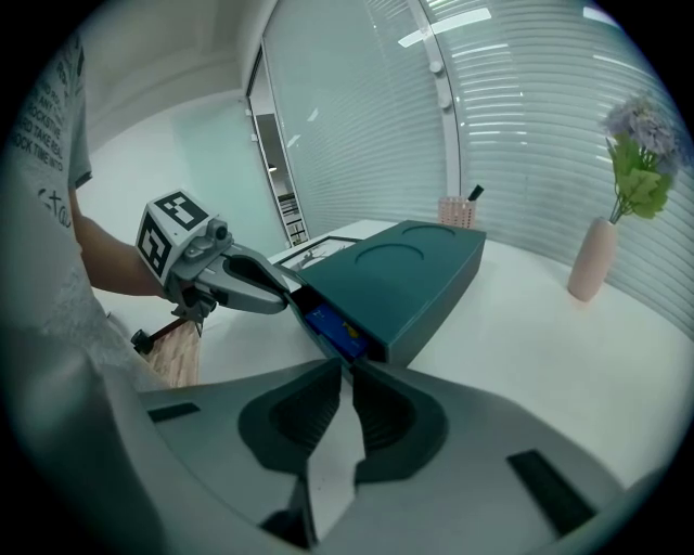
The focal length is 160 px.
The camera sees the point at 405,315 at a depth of 11.7 centimeters.
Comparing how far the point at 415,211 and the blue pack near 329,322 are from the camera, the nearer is the blue pack near 329,322.
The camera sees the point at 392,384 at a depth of 6.9 centimeters.
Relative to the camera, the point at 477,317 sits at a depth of 17.0 centimeters.
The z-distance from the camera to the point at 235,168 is 147.2 centimeters.
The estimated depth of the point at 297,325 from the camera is 22.4 centimeters.
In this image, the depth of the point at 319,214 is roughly 100.6 centimeters.
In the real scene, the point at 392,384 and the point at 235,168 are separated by 234.6 centimeters, point to point.
